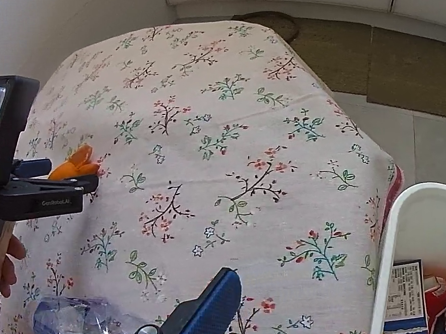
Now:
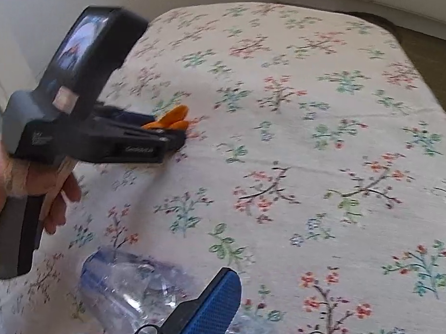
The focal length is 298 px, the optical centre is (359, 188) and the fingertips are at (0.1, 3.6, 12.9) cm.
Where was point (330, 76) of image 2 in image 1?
[213, 86]
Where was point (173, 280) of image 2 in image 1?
[104, 312]
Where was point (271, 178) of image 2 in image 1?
[167, 198]
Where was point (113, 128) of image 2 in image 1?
[31, 185]
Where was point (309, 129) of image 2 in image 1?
[195, 142]
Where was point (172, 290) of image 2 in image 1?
[108, 321]
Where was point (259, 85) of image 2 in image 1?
[149, 111]
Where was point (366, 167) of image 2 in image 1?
[250, 167]
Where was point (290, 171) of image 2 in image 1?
[183, 187]
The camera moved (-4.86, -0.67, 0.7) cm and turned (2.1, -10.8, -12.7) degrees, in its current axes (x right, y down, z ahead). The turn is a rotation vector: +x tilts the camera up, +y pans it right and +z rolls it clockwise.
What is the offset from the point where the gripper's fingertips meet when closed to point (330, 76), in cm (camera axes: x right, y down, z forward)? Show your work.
Same point in image 1: (213, 86)
Lens distortion: too large to triangulate
Depth ~ 31.9 cm
Right of the camera ~ -3.3 cm
Down from the camera ~ -12.8 cm
Offset = (right, down, depth) - fingertips = (-3.3, -12.8, 31.9) - (0.1, 3.6, 12.9) = (-3.4, -16.4, 19.0) cm
Between the fingers? no
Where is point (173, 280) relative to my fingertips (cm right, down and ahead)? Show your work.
Same point in image 1: (104, 312)
Lens distortion: too large to triangulate
Depth ~ 18.2 cm
Right of the camera ~ -13.8 cm
Down from the camera ~ 6.8 cm
Offset = (right, down, depth) - fingertips = (-13.8, 6.8, 18.2) - (0.1, 3.6, 12.9) = (-13.9, 3.2, 5.3) cm
Between the fingers? no
